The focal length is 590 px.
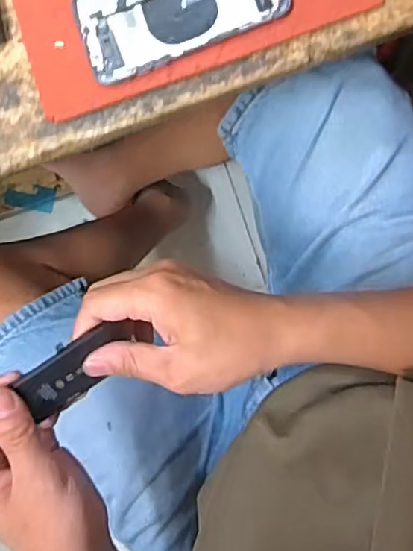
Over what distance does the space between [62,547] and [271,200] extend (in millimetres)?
333

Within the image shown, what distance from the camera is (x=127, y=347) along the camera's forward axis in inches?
14.73

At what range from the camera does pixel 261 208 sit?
22.67 inches

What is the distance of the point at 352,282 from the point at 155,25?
268 mm

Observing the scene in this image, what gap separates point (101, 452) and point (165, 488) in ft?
0.215

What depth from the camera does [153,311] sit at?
1.156ft

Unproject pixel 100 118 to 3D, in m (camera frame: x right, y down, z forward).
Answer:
(-0.079, -0.117, 0.423)

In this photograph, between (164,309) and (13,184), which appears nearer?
(164,309)

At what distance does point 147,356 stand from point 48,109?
19.7 centimetres

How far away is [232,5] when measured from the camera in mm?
398

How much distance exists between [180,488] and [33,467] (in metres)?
0.220

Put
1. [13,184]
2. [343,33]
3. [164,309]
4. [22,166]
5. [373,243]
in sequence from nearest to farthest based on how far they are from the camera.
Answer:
[164,309] < [343,33] < [22,166] < [373,243] < [13,184]

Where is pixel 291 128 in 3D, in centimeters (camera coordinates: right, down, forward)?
(7.3, -12.8, 50.0)

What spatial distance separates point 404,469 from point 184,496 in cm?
27.3

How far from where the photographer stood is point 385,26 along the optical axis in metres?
0.392

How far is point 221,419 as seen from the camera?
1.839ft

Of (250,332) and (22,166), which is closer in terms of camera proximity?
(250,332)

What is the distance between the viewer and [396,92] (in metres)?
0.499

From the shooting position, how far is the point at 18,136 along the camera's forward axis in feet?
1.411

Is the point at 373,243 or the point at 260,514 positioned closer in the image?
the point at 260,514

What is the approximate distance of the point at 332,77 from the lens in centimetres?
47.9

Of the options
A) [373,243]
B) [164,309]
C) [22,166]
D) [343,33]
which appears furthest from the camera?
[373,243]

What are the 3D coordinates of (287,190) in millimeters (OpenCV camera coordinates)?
(73, -78, 528)
